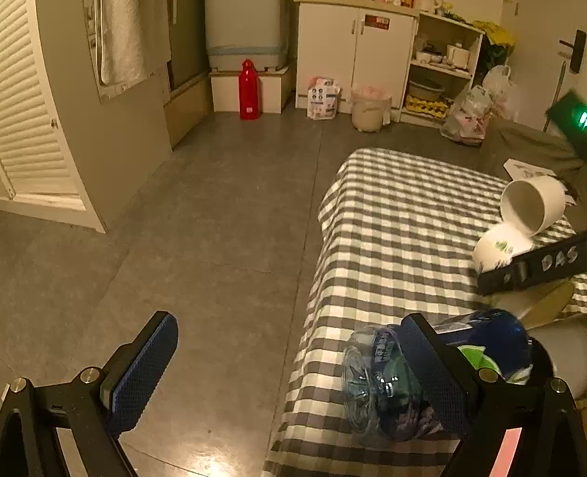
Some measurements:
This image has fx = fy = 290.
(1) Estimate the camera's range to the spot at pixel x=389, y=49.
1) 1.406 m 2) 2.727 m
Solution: 1)
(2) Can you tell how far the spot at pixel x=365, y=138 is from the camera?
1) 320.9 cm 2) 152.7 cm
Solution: 2)
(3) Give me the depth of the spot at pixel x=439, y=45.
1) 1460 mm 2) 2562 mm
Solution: 1)
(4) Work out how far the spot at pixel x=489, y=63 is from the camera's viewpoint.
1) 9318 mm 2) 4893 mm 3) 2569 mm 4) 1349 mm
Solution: 4)
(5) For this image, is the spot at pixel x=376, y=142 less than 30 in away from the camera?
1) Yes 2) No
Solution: 2)
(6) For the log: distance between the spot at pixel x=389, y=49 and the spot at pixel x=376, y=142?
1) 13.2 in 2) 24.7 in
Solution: 2)
